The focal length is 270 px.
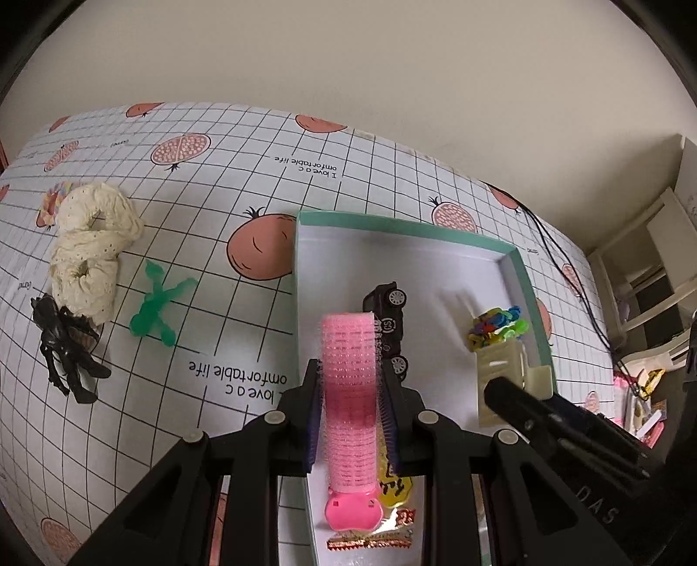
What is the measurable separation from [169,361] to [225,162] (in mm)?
198

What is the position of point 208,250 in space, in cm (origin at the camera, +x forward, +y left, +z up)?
(18.6, 10.7, 3.8)

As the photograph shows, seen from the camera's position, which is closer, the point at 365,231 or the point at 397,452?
the point at 397,452

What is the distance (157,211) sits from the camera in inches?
7.30

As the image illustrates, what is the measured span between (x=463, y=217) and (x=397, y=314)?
19.1cm

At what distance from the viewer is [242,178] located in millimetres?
223

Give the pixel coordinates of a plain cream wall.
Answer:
(349, 55)

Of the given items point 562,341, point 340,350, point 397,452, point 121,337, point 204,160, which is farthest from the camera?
point 562,341

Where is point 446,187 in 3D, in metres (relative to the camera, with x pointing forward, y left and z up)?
(0.303, -0.127, 0.142)

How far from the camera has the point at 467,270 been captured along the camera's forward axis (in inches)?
9.62

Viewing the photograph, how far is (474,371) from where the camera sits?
0.20 m

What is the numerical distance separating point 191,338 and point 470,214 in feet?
1.04

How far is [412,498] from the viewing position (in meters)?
0.12

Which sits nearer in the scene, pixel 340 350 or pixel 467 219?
pixel 340 350

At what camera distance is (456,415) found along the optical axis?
0.18 m

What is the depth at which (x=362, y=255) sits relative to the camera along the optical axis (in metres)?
0.22

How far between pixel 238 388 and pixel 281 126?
0.963ft

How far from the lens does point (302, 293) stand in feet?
0.62
